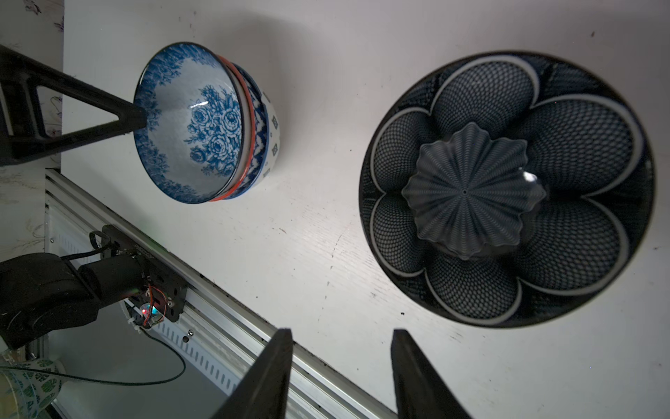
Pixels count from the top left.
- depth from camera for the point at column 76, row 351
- approximately 49.1 centimeters
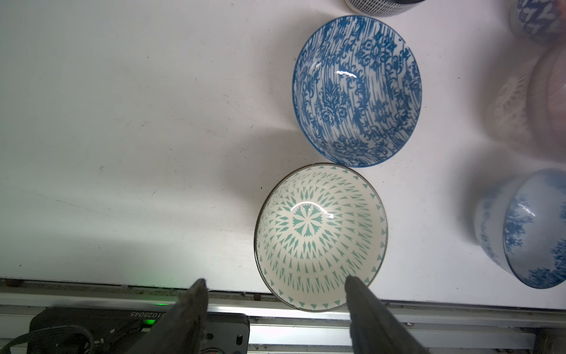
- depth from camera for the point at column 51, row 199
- approximately 18.6 centimeters
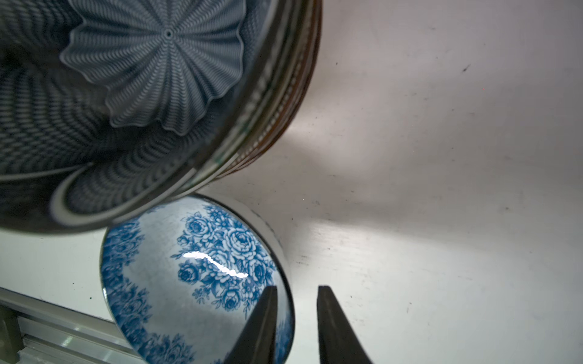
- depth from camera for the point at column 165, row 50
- approximately 7.8 centimeters
